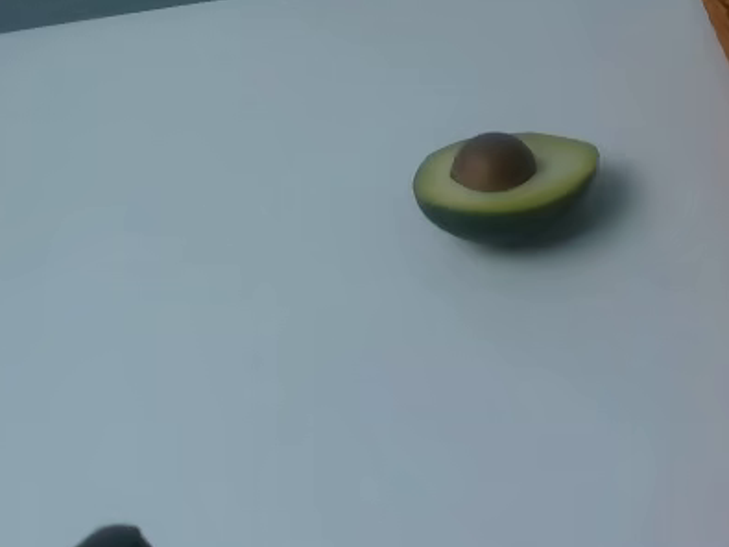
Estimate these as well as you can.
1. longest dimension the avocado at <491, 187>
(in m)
I make the avocado at <491, 187> about 0.079 metres.
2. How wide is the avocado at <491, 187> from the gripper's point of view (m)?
Close to 0.051 metres.
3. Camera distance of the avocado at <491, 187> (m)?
0.503 metres or so.
